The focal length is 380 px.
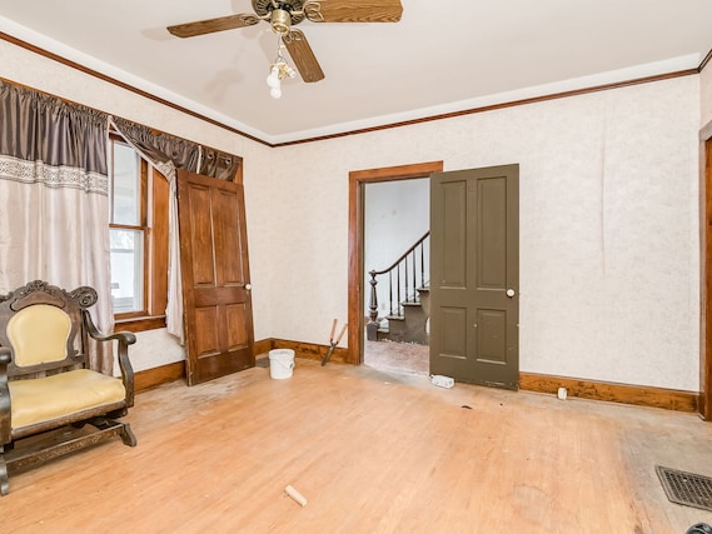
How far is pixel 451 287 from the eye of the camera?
385 centimetres

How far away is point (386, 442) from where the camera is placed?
2574mm

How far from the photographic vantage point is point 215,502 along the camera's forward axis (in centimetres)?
193

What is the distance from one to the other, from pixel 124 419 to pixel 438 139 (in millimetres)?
3849

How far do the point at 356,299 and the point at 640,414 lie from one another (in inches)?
111

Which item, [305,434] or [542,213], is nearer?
[305,434]

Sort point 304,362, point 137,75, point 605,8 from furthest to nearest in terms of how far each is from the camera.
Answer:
point 304,362 > point 137,75 > point 605,8

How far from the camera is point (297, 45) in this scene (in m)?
2.16

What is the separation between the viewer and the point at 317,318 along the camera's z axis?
477 centimetres

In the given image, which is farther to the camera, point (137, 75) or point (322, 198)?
point (322, 198)

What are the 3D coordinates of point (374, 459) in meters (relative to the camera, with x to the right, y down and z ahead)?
(0.12, 1.20, 2.34)

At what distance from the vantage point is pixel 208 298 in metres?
3.92

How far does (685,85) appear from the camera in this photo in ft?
10.1

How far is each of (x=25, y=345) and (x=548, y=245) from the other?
417 cm

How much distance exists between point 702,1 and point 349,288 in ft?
12.0

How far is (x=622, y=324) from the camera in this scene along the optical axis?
10.7 feet

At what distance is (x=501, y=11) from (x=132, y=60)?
9.59 ft

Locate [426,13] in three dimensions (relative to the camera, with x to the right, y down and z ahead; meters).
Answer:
(0.47, -1.69, 2.50)

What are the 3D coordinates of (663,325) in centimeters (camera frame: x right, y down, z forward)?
(256, 49, 313)

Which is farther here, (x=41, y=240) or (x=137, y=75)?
(x=137, y=75)

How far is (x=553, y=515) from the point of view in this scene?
182 cm

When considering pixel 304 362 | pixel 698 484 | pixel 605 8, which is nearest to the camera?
pixel 698 484

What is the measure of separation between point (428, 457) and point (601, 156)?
292 centimetres
